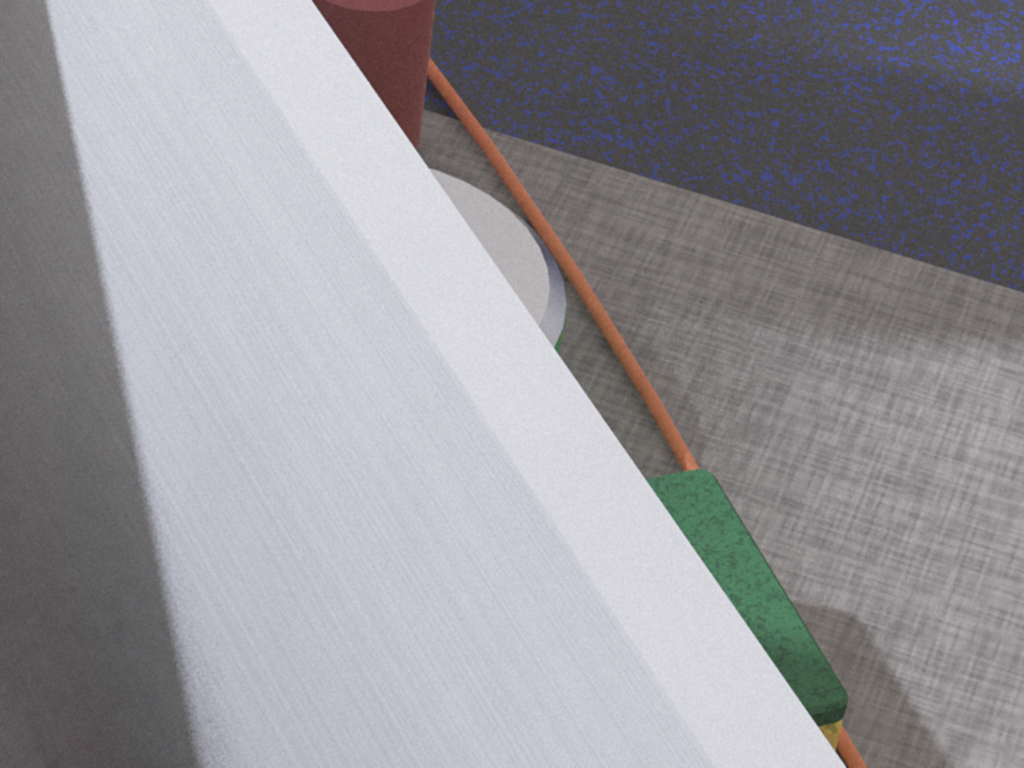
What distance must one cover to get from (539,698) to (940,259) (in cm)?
40.0

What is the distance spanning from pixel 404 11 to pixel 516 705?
36.8 cm

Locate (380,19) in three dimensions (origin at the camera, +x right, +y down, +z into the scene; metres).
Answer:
(-0.030, -0.082, 0.760)

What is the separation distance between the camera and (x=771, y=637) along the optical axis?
0.647 m

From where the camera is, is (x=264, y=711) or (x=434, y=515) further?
(x=264, y=711)

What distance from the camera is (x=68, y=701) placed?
61.3 cm

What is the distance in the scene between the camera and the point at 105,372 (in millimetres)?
545

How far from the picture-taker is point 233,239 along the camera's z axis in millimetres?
474

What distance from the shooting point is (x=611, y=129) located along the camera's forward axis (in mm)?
814

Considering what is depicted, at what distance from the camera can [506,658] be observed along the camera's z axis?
415 millimetres

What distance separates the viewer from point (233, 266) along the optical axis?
0.476 m

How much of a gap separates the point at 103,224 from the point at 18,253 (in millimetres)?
53

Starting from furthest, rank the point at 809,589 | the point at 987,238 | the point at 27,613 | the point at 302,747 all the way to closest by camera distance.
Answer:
the point at 987,238 > the point at 809,589 > the point at 27,613 > the point at 302,747

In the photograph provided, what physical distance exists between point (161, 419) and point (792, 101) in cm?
33.9

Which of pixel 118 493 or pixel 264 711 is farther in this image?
pixel 118 493

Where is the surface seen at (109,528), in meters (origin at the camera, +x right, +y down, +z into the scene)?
(-0.067, 0.024, 0.564)

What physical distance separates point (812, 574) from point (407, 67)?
15.7 cm

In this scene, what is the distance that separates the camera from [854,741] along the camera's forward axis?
0.672 metres

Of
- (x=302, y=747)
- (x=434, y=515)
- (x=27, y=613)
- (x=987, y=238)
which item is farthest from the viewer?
(x=987, y=238)

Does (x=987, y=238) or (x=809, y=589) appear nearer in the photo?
(x=809, y=589)

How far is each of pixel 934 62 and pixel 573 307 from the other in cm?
14.2

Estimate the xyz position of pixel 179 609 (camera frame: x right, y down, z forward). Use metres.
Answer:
(-0.053, 0.036, 0.537)

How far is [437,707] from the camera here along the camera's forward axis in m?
0.441
